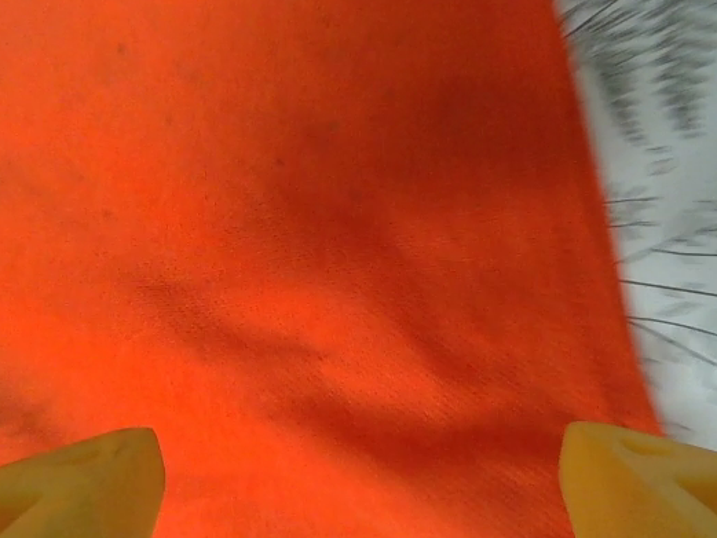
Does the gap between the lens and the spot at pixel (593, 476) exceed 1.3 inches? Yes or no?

Yes

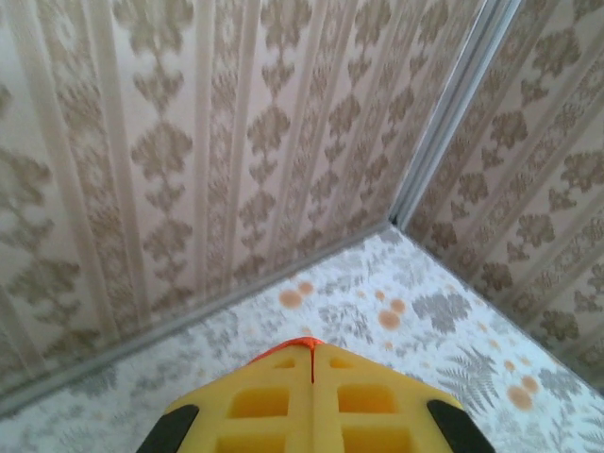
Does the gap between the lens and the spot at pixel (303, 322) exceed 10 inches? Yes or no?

Yes

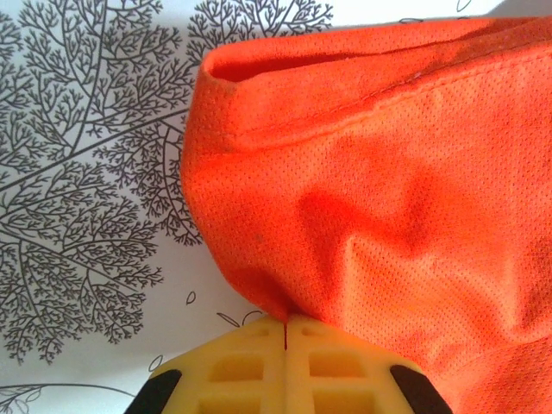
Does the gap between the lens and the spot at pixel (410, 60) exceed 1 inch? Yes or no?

Yes

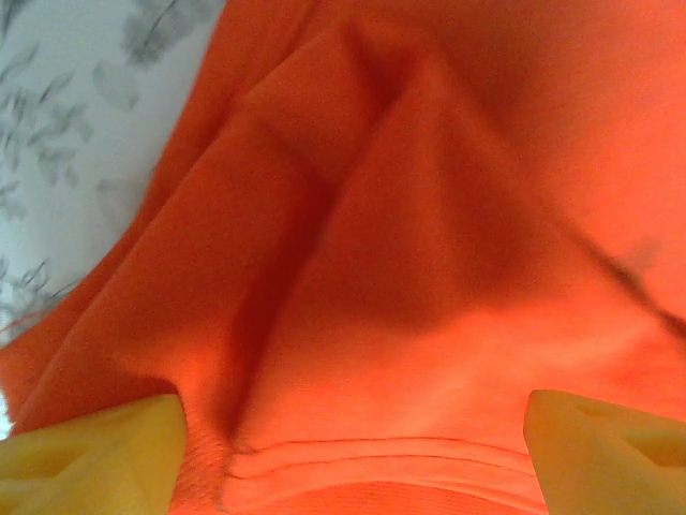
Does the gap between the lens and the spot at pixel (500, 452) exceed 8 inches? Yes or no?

No

